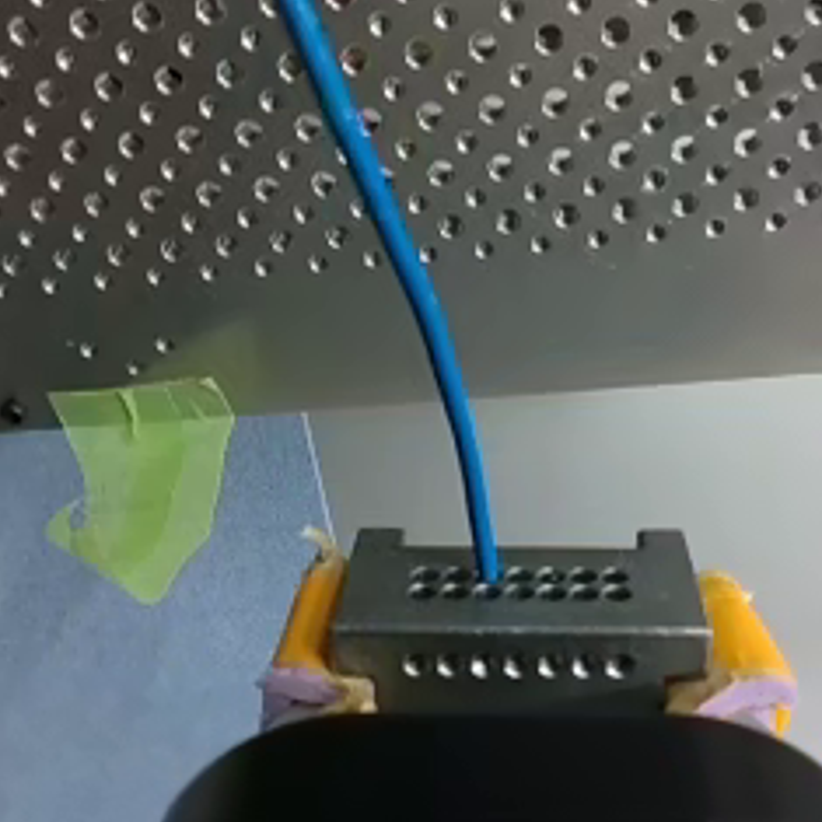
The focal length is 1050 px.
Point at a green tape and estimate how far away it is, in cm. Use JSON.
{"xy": [145, 431], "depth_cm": 43.7}
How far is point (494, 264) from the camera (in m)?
0.38
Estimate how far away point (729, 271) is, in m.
0.38
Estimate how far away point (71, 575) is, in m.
0.55
